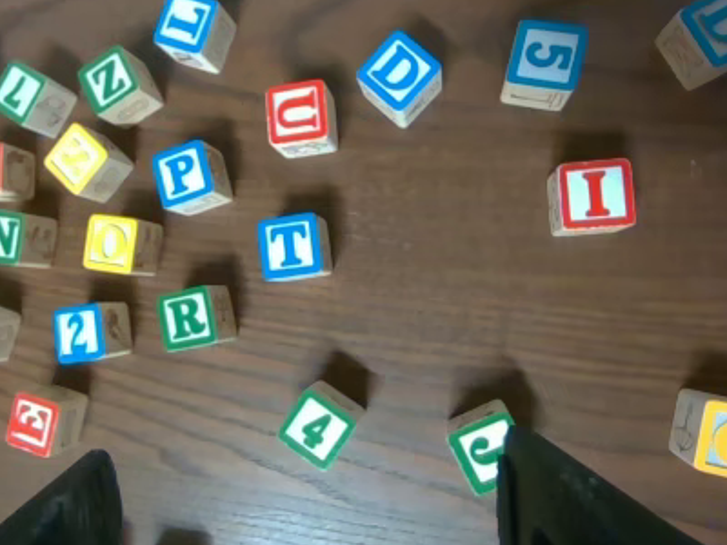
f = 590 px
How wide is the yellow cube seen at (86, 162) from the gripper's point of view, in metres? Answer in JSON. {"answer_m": 0.040}
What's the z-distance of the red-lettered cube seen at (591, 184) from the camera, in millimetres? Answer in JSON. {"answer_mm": 258}
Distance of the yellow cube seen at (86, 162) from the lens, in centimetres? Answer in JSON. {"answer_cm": 32.3}
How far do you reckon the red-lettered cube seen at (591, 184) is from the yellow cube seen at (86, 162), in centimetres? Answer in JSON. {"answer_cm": 25.4}
